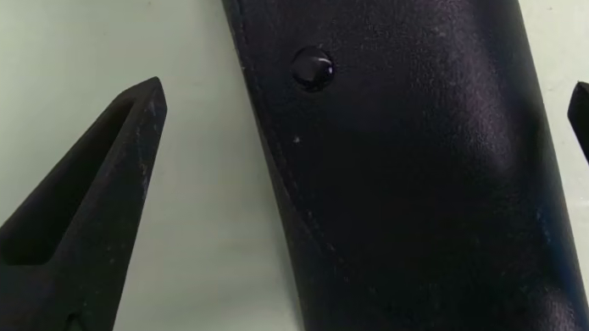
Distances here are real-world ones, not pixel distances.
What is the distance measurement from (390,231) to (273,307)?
0.054m

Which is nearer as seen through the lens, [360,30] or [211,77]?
[360,30]

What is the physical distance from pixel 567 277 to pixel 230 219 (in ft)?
0.296

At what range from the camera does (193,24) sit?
0.157 metres

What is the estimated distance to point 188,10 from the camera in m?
0.156

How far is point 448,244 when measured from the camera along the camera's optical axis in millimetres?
123

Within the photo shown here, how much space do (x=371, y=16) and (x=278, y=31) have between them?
0.071 ft

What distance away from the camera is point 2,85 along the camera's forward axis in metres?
0.161

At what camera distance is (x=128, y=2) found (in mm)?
157

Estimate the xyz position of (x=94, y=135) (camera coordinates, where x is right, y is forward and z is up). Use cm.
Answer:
(-3.6, 10.1, 0.6)

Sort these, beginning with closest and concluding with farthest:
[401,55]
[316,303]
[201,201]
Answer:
[401,55] → [316,303] → [201,201]

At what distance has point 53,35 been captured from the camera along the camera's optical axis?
15.9cm

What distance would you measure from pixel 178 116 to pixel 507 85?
0.091 m

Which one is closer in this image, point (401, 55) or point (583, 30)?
point (401, 55)

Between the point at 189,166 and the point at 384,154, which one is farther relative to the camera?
the point at 189,166

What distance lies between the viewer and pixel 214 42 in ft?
0.515

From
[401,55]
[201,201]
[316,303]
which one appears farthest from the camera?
[201,201]

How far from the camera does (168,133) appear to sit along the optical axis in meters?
0.160

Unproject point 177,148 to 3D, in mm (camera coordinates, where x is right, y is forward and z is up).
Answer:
(-34, 161, 5)

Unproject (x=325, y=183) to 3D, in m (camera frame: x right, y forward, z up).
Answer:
(0.007, 0.128, -0.004)

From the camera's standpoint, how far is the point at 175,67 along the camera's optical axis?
0.519ft

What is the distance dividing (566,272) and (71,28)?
0.477 feet

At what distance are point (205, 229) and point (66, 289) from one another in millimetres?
86
